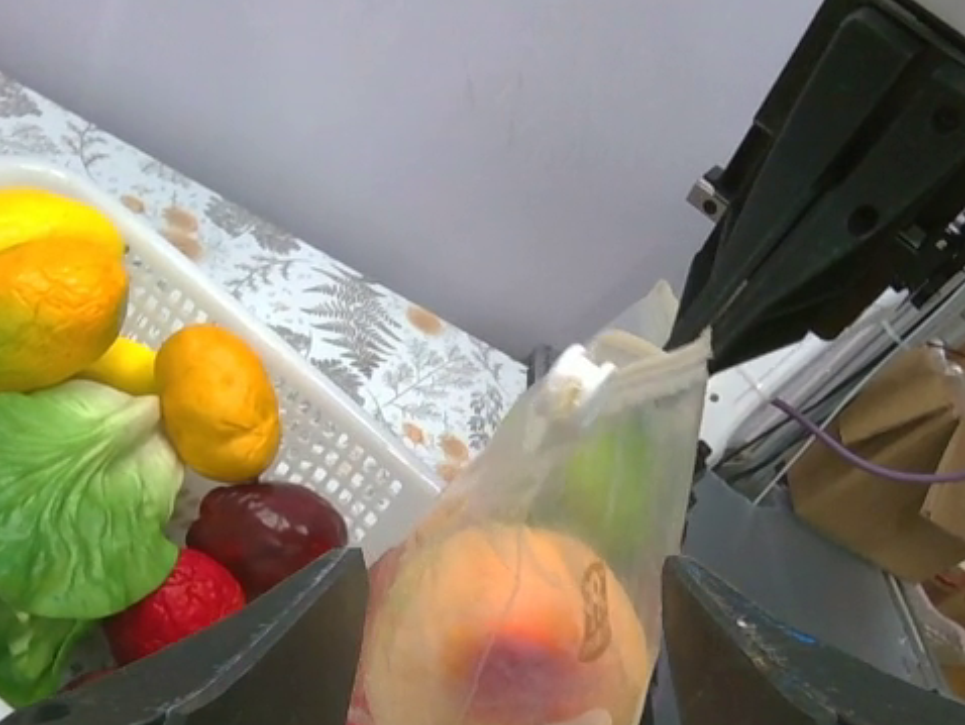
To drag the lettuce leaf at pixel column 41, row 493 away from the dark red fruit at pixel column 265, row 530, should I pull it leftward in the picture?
yes
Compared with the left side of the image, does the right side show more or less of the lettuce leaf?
less
